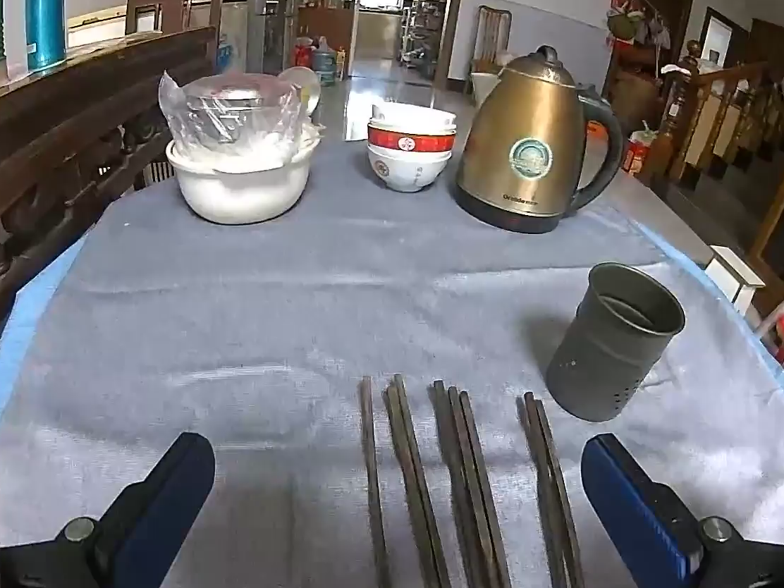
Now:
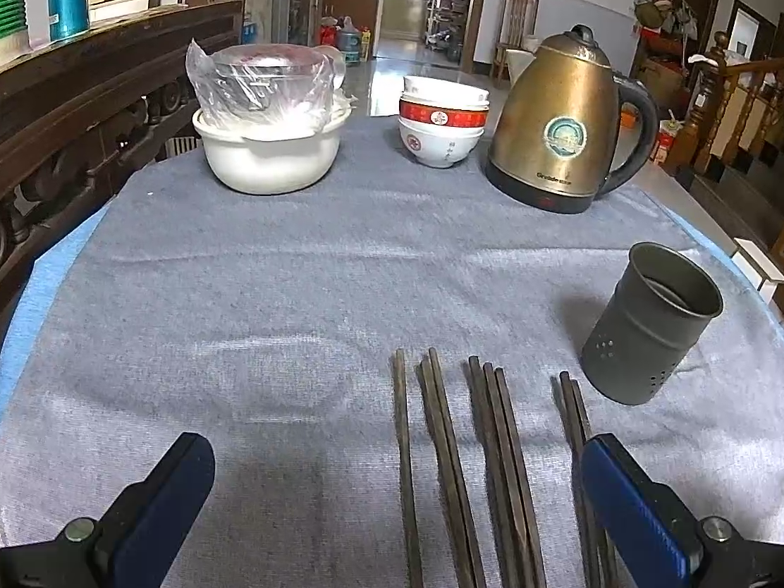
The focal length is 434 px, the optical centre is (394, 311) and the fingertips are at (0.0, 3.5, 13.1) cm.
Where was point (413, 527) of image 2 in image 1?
[382, 547]
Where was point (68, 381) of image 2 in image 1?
[50, 411]
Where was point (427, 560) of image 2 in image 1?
[397, 577]
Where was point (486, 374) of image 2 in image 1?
[451, 397]
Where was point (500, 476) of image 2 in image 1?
[465, 495]
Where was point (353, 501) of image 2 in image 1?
[323, 522]
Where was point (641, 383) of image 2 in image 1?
[606, 400]
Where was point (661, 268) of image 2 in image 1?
[623, 286]
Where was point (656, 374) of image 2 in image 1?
[620, 390]
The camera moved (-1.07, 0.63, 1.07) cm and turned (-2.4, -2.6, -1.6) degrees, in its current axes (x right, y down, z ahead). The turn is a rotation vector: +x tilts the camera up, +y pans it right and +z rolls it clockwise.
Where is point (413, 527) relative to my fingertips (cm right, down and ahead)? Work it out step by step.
In image 1: (382, 547)
Lens distortion: too large to triangulate
Depth by eye: about 21.1 cm
Right of the camera: about 1.0 cm
Down from the camera: about 11.5 cm
Offset = (right, down, depth) - fingertips = (1.0, 11.5, 21.1) - (0.0, 3.5, 13.1) = (1.0, 8.0, 8.0) cm
Between the fingers? no
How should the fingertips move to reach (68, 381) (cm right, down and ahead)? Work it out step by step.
In image 1: (50, 411)
Lens distortion: too large to triangulate
Depth by eye: about 23.8 cm
Right of the camera: about -22.9 cm
Down from the camera: about 4.8 cm
Offset = (right, down, depth) - fingertips = (-22.9, 4.8, 23.8) - (0.0, 3.5, 13.1) = (-22.9, 1.3, 10.7) cm
Between the fingers? no
